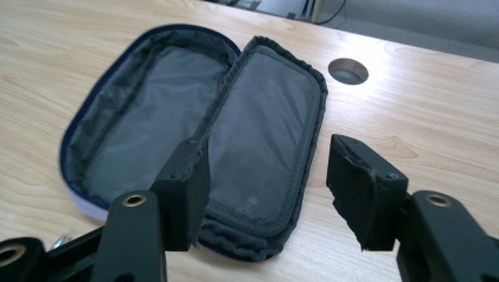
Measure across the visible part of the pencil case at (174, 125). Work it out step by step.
Actual span ≈ 21.7 cm
Opposite edges: (86, 100), (310, 165)
Span in pixels = √((310 − 86)² + (165 − 100)²) = 233 px
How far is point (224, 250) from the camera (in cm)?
18.2
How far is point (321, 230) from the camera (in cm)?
20.9
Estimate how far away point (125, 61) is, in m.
0.27
